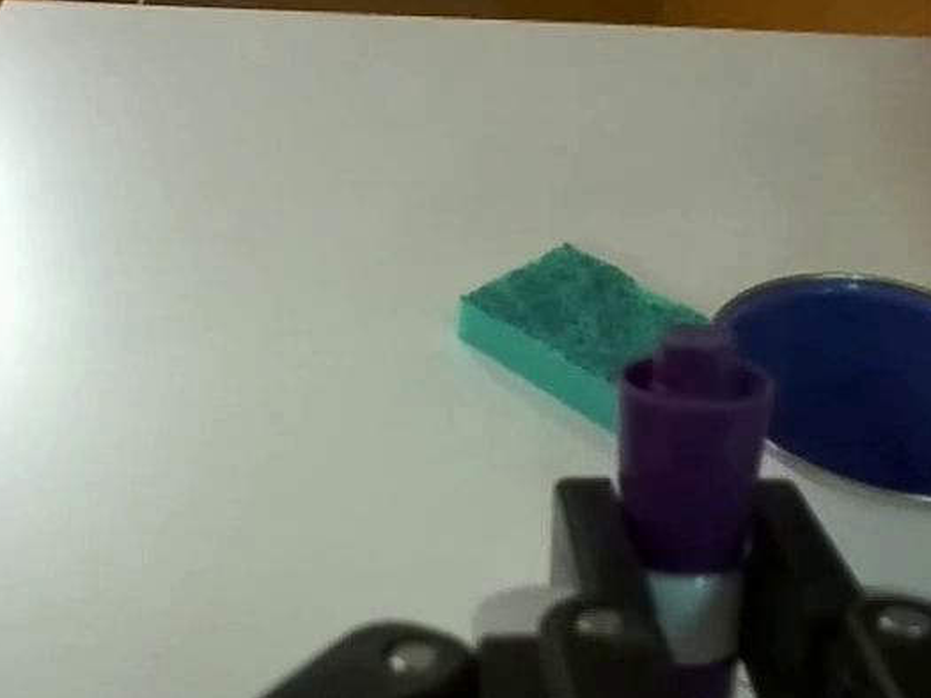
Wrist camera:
Please estimate the real-world length of the purple cap, taking its longest visible dimension. Measure in cm.

3.0

How broad is the purple cap (cm)?

1.7

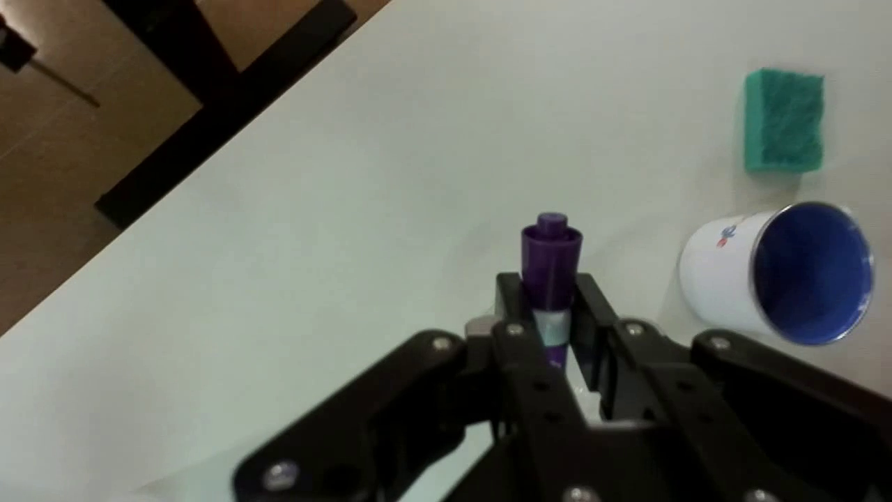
How broad is the green sponge (cm)?

6.5

